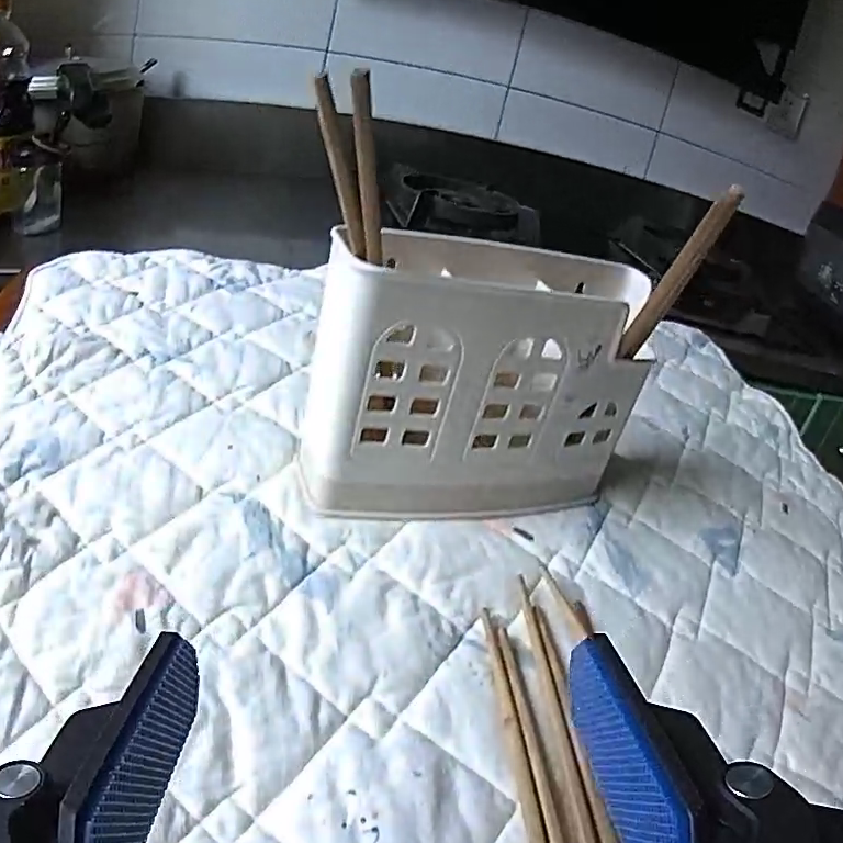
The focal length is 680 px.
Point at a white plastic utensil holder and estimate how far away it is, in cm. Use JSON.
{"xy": [471, 393], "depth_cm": 33.5}
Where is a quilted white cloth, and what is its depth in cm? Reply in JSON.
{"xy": [213, 553], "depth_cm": 32.6}
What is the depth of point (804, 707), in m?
0.31
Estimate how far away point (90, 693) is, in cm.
25.0
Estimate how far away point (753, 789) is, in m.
0.07
